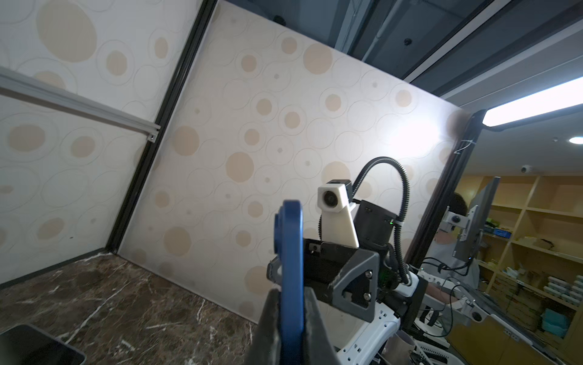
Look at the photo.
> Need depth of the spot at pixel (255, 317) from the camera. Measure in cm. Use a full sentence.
In this image, the depth of the spot at pixel (255, 317) is roughly 75.9 cm.
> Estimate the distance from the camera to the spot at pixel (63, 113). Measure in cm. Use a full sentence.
By my estimate, the spot at pixel (63, 113) is 46.5 cm from the camera.
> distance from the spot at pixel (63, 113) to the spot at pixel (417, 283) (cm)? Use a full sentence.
As the crow flies, the spot at pixel (63, 113) to the spot at pixel (417, 283) is 90.7 cm.
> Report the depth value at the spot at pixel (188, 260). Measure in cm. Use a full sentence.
In camera coordinates, the spot at pixel (188, 260) has a depth of 76.6 cm.
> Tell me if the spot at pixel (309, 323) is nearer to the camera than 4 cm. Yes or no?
No.
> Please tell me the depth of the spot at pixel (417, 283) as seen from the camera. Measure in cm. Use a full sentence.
The distance from the camera to the spot at pixel (417, 283) is 49.3 cm.
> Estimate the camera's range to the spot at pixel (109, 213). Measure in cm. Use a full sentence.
The camera's distance to the spot at pixel (109, 213) comes out to 70.3 cm.
